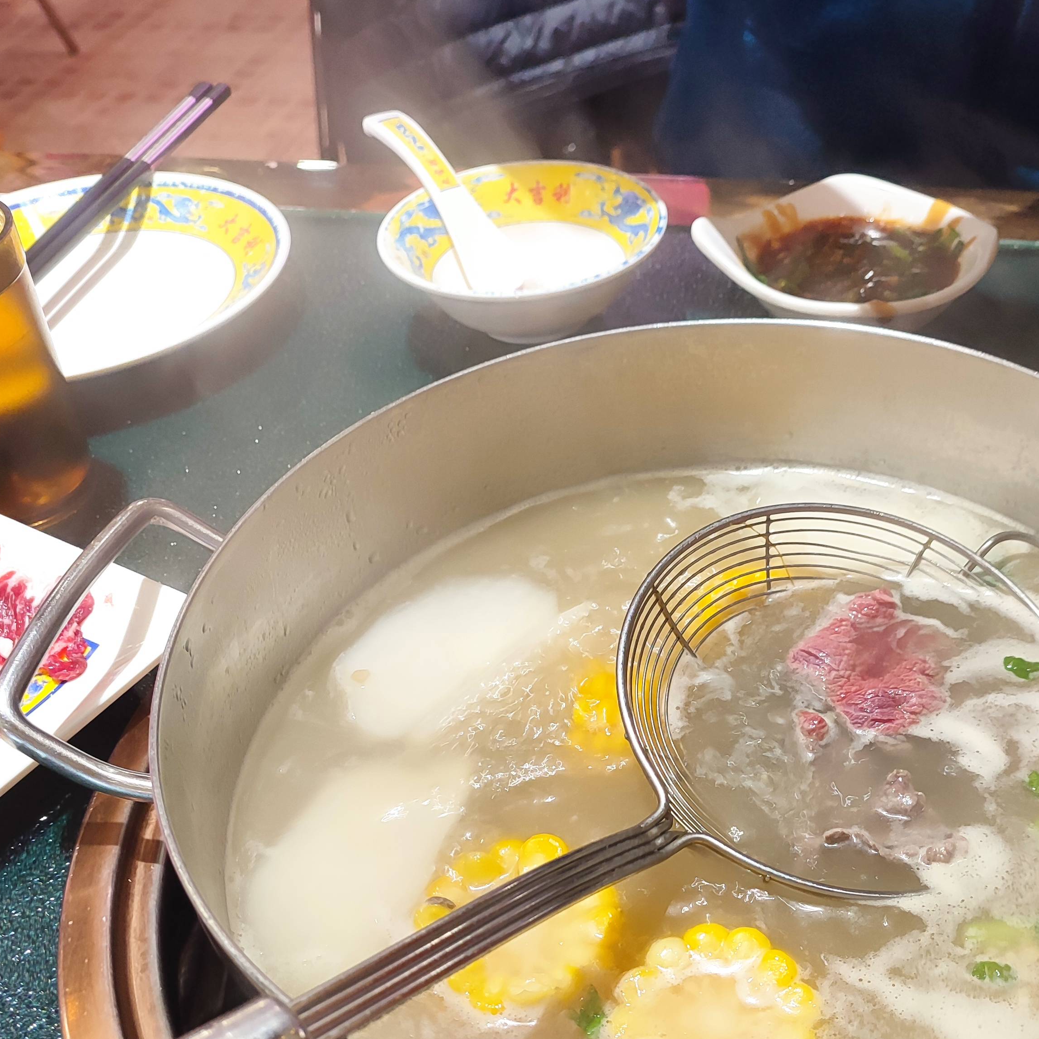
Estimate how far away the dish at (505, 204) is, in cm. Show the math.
Edge pixels: (377, 237), (663, 237)
True size ~ 11.5 cm
Apparent size = 663 - 377 = 286 px
Focal length ~ 1310 px
Depth = focal length * true size / apparent size = 1310 * 11.5 / 286 = 52.7 cm
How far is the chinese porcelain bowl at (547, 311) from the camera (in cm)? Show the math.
Edge pixels: (377, 233), (664, 233)
True size ~ 11.5 cm
Apparent size = 664 - 377 = 287 px
Depth = focal length * true size / apparent size = 1310 * 11.5 / 287 = 52.5 cm
